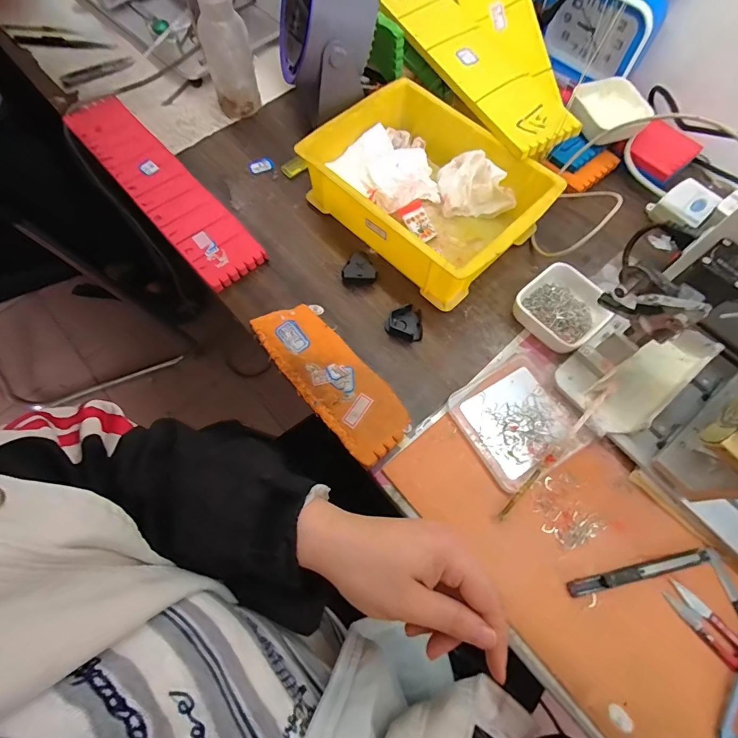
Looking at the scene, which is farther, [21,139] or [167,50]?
[21,139]

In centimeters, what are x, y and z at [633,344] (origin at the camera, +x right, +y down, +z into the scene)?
(23.9, -2.2, 36.3)

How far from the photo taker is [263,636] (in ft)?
0.905

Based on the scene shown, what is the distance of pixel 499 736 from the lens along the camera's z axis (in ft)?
1.241

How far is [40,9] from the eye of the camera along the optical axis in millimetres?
670

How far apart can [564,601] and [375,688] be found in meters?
0.173

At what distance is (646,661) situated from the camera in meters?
0.321

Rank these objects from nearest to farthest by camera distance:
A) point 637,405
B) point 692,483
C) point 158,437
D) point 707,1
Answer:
1. point 158,437
2. point 692,483
3. point 637,405
4. point 707,1

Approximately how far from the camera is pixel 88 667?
179 millimetres

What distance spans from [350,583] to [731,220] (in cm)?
42.8

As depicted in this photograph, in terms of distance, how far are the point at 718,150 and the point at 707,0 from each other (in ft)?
0.537

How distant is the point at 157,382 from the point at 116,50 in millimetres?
762

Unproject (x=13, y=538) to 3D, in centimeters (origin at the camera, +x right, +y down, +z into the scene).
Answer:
(-16.1, 7.7, 18.2)

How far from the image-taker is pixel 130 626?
200 mm

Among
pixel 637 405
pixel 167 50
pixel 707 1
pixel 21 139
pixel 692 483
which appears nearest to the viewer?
pixel 692 483

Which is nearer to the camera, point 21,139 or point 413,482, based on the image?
point 413,482

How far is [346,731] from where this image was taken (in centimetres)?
23.3

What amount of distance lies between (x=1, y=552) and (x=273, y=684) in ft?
0.517

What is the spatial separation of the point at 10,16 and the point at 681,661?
46.92 inches

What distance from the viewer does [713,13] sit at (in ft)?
1.480

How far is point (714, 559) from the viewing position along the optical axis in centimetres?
34.5

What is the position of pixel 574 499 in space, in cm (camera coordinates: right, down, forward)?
(18.8, 11.9, 36.6)

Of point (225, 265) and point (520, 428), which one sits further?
point (225, 265)
